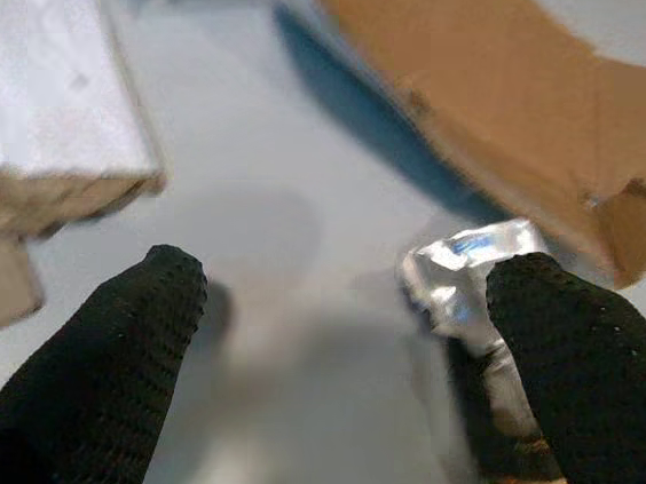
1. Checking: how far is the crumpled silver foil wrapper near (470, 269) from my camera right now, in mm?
137 millimeters
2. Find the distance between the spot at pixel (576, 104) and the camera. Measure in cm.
20.8 centimeters
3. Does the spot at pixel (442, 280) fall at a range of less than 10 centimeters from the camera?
no
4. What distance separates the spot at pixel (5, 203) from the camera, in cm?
10.6 centimeters
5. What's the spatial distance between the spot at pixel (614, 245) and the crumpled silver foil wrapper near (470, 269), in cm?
7.2 centimeters
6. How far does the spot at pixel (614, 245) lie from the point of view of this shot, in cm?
17.0 centimeters
